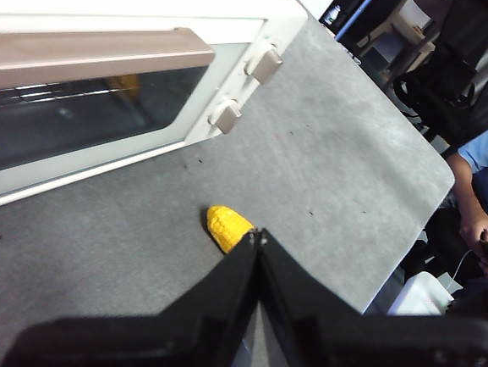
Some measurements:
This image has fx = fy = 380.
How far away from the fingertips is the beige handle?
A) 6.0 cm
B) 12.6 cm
B
